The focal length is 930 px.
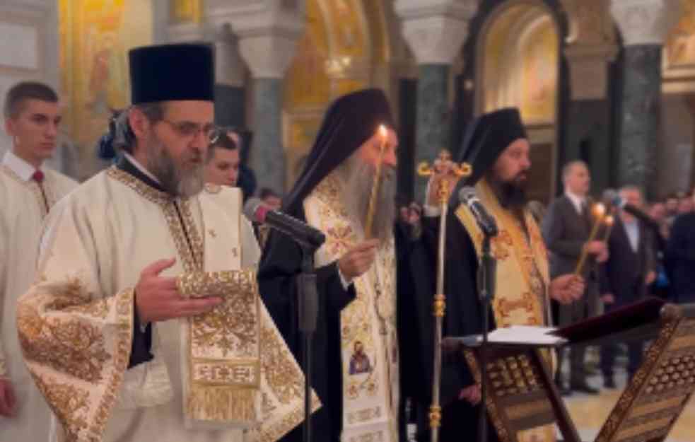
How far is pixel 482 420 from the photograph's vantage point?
2.92 meters

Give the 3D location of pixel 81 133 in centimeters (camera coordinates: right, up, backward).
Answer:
(-467, 154, -1627)

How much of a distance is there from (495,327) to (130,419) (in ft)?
7.34

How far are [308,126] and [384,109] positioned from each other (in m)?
15.6

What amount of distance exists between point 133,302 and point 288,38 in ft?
37.9

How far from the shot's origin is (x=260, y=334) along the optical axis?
2.38 meters

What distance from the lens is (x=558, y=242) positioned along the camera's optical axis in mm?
7676

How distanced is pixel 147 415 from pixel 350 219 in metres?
1.52

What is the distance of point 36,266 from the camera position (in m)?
2.30

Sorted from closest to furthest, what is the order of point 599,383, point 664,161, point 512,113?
point 512,113 < point 599,383 < point 664,161

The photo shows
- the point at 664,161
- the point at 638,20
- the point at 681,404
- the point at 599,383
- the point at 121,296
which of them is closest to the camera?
the point at 121,296

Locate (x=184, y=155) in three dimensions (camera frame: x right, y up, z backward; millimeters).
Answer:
(-416, 167, -2357)

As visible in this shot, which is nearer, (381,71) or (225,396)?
(225,396)

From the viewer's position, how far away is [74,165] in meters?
16.1

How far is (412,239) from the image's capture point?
385cm

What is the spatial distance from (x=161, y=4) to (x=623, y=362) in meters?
7.11

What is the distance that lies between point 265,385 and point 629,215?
6490mm

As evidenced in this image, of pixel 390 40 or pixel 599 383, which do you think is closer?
pixel 599 383

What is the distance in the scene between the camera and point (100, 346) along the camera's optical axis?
2.15 meters

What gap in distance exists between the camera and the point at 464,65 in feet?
56.8

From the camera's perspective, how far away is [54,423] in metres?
2.39

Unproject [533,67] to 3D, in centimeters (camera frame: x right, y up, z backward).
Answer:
(361, 298, -1798)

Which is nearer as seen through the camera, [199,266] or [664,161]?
[199,266]
